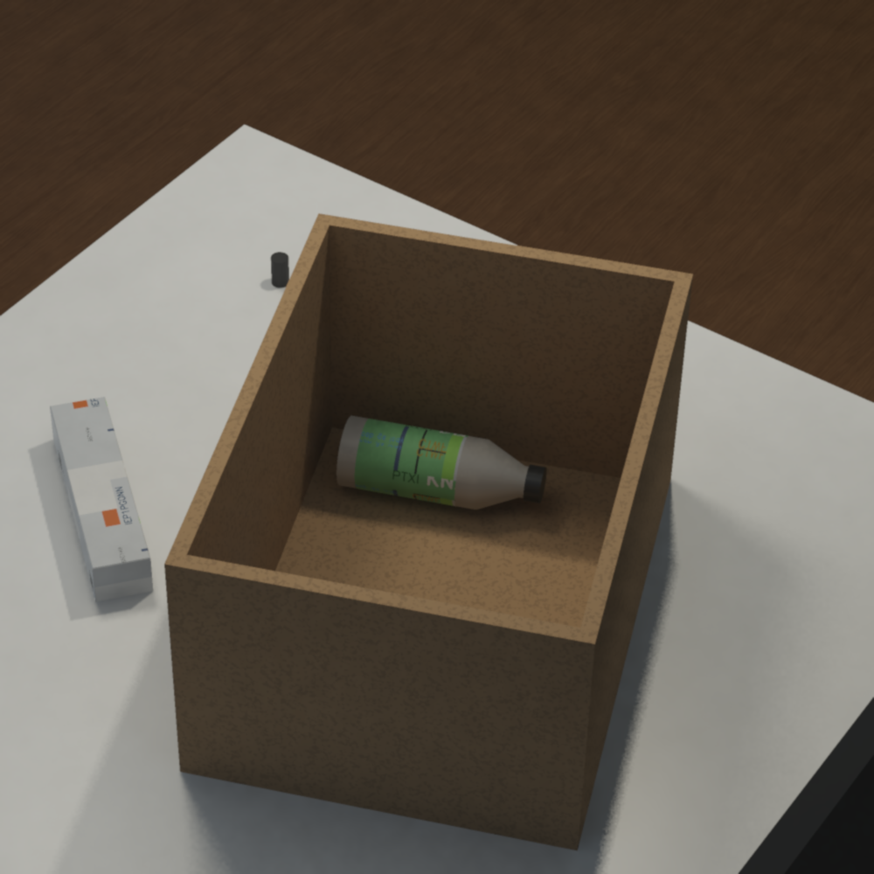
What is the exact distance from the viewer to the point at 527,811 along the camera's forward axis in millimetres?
1907

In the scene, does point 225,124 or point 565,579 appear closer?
point 565,579

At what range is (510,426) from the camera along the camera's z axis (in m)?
2.19

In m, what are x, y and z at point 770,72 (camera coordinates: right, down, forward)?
(0.504, -0.552, 4.026)

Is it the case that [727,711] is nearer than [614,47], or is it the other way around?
[727,711]

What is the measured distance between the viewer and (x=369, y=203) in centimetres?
247.3

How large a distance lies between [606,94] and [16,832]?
226.9 cm

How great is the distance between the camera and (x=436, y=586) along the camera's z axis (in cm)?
211.0

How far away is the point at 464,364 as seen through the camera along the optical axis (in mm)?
2161

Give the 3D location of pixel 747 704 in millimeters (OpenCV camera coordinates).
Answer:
(237, 204, 2028)

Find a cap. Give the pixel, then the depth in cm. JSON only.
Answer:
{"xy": [280, 269], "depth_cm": 236.7}

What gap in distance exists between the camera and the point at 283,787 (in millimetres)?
1954

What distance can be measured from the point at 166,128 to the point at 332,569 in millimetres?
1887

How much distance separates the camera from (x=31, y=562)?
2.13 meters

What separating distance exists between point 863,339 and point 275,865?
1.86 m

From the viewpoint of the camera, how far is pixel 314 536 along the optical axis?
2.15 metres

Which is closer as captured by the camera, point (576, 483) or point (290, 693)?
point (290, 693)

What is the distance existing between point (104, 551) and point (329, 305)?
0.27m
